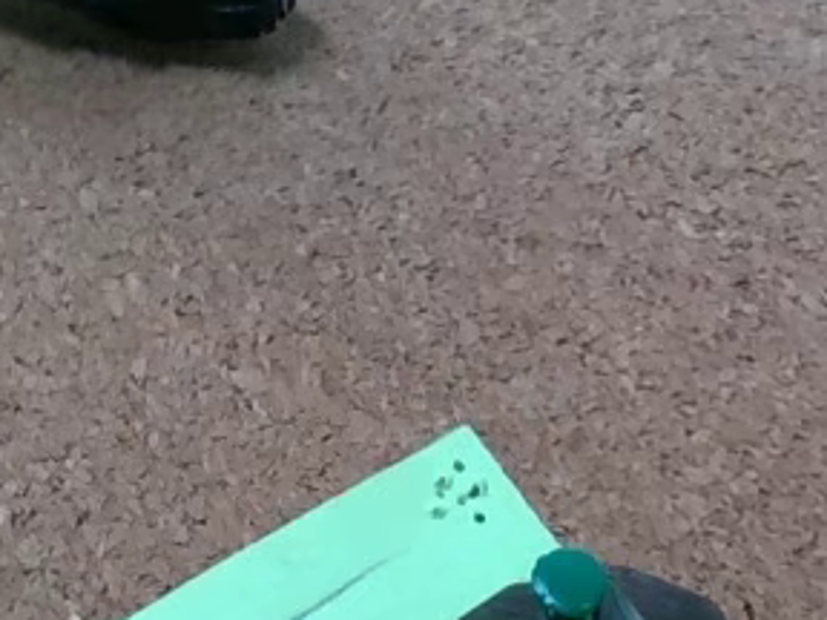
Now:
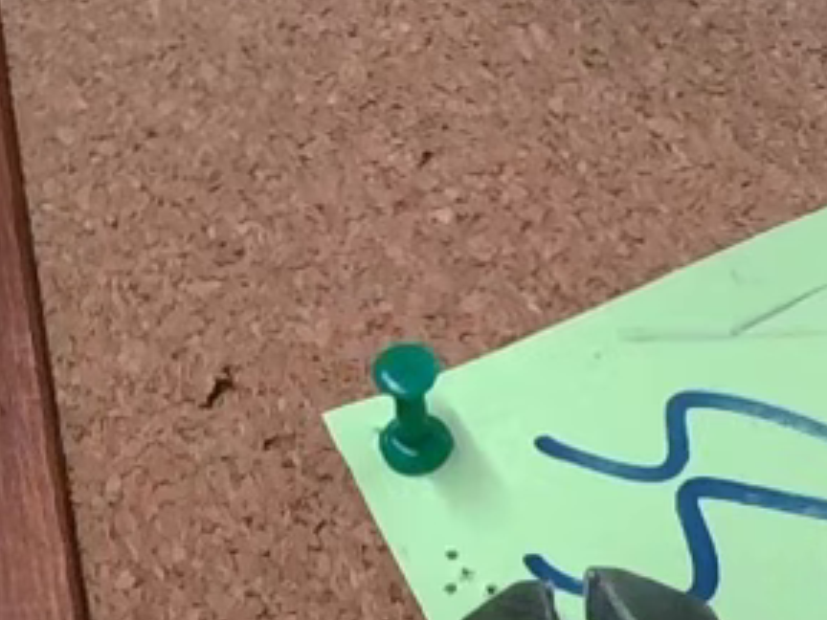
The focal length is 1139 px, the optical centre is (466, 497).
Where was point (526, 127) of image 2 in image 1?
[102, 398]
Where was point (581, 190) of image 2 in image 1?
[148, 468]
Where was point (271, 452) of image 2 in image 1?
out of view
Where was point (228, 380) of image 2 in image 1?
out of view
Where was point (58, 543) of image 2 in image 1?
out of view
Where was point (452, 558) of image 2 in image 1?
out of view
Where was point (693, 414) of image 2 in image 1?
out of view
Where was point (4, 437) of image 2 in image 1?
out of view
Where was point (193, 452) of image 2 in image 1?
out of view
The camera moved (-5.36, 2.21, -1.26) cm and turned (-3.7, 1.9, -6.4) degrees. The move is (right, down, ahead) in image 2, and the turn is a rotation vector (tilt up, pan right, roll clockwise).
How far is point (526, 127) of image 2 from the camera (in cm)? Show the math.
Match in image 1: (102, 398)
Lens distortion: small
Corrected for the turn = (102, 398) rotated by (3.7, -1.9, 6.4) degrees = (74, 279)
Parallax in x = 74 − 526 = -452 px
Pixels from centre = 74 − 466 = -392 px
Depth = (focal length × move right − pixels from centre × move ahead) ÷ parallax = (1139 × (-5.36) − (-392) × (-1.26)) ÷ (-452) = (-6105.04 − 493.92) ÷ (-452) = -6598.96 ÷ (-452) = 14.6 cm
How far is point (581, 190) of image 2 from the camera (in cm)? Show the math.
Match in image 1: (148, 468)
Lens distortion: small
Corrected for the turn = (148, 468) rotated by (3.7, -1.9, 6.4) degrees = (115, 356)
Parallax in x = 115 − 581 = -466 px
Pixels from centre = 115 − 466 = -351 px
Depth = (focal length × move right − pixels from centre × move ahead) ÷ parallax = (1139 × (-5.36) − (-351) × (-1.26)) ÷ (-466) = (-6105.04 − 442.26) ÷ (-466) = -6547.3 ÷ (-466) = 14.1 cm
